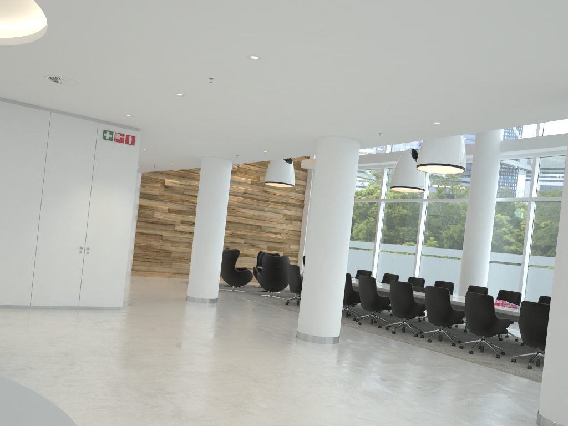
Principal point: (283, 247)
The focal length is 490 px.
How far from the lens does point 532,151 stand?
38.9 feet

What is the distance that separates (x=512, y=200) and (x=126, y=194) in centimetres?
930

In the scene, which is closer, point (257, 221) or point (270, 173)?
point (270, 173)

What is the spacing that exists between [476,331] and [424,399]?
3.28m

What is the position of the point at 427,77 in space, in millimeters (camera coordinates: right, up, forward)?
(1345, 1585, 4595)

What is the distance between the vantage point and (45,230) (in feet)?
25.0

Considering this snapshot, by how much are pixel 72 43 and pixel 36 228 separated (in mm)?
3736

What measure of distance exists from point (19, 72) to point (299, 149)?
443cm

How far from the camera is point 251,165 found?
662 inches

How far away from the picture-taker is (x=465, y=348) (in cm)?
818

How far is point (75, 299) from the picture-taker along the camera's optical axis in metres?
7.94

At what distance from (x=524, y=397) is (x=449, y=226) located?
29.3ft

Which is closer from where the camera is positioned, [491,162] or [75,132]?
[75,132]

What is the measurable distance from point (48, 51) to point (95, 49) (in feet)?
1.93

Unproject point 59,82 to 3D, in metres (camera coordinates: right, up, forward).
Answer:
(-2.78, 2.03, 6.08)

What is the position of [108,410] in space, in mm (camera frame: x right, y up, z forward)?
(-1336, -1245, 3755)

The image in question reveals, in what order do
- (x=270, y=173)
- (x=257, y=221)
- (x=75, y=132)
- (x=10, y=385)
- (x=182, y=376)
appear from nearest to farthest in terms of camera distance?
(x=10, y=385) → (x=182, y=376) → (x=75, y=132) → (x=270, y=173) → (x=257, y=221)

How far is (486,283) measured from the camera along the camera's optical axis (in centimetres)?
1236

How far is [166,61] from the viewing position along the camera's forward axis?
492cm

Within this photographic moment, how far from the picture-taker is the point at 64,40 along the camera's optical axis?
4.65 metres

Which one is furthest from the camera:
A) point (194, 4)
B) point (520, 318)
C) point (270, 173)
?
point (270, 173)

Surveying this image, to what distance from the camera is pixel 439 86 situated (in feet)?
15.8
